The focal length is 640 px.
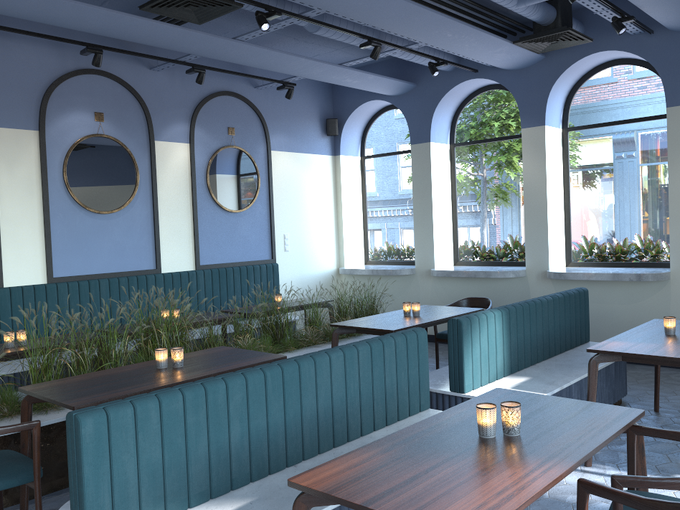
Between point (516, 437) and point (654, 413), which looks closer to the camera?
point (516, 437)

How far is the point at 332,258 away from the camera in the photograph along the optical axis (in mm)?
9538

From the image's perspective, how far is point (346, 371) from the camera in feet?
11.0

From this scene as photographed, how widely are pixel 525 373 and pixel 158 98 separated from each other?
5116 millimetres

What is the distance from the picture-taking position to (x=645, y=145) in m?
7.11

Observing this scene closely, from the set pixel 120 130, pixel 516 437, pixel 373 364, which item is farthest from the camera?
pixel 120 130

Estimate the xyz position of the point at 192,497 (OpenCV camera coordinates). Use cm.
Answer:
(-61, 100, 264)

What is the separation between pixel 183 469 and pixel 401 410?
58.4 inches

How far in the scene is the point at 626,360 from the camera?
13.2 feet

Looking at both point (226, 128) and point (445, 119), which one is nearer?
point (226, 128)

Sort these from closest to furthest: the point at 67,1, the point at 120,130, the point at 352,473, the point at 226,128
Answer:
the point at 352,473 → the point at 67,1 → the point at 120,130 → the point at 226,128

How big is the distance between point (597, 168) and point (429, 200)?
2124 millimetres

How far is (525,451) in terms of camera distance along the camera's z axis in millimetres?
2289

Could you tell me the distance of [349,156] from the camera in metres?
9.67

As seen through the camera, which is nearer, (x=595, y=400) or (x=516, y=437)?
(x=516, y=437)

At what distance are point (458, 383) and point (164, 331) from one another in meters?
2.35

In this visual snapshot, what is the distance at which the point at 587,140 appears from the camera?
7539mm

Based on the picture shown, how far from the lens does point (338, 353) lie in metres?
3.31

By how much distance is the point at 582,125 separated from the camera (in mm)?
7553

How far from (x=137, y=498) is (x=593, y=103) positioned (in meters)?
6.83

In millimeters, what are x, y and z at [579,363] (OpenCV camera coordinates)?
(1875, 849, 4994)

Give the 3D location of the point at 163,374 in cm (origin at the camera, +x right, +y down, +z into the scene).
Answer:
(-105, 71, 381)

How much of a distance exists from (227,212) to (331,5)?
3593mm
